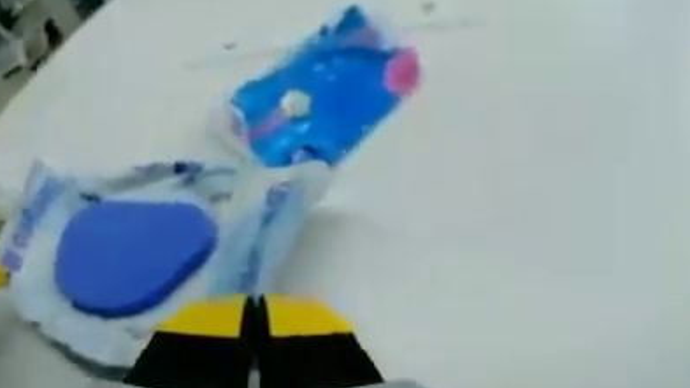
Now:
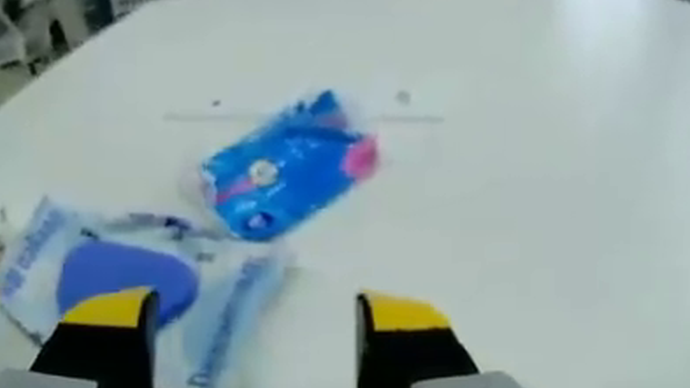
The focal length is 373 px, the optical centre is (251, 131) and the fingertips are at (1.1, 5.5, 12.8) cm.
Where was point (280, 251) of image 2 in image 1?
[308, 172]
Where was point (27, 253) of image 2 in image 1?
[23, 230]
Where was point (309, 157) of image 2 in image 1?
[344, 79]
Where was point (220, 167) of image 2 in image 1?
[248, 103]
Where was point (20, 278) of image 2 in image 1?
[17, 259]
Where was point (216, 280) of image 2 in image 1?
[237, 218]
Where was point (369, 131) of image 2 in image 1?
[405, 44]
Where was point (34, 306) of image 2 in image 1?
[33, 289]
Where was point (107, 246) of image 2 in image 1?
[112, 207]
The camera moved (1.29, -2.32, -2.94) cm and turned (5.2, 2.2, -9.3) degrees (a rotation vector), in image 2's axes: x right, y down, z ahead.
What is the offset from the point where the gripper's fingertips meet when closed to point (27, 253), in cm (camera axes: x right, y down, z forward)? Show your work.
In image 1: (23, 230)
Lens distortion: too large to triangulate
Depth by eye ≈ 24.5 cm
Right of the camera ≈ -17.7 cm
Down from the camera ≈ 9.7 cm
Offset = (right, down, depth) − fingertips = (-17.7, 9.7, 24.5) − (1.1, 5.5, 12.8) = (-18.8, 4.2, 11.7) cm
Is that point where the fingertips would close? no
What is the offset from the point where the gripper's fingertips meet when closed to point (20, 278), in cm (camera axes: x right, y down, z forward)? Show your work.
In image 1: (17, 259)
Lens distortion: too large to triangulate
Depth by eye ≈ 23.1 cm
Right of the camera ≈ -17.8 cm
Down from the camera ≈ 11.4 cm
Offset = (right, down, depth) − fingertips = (-17.8, 11.4, 23.1) − (1.1, 5.5, 12.8) = (-18.9, 5.9, 10.3) cm
Is that point where the fingertips would close? no
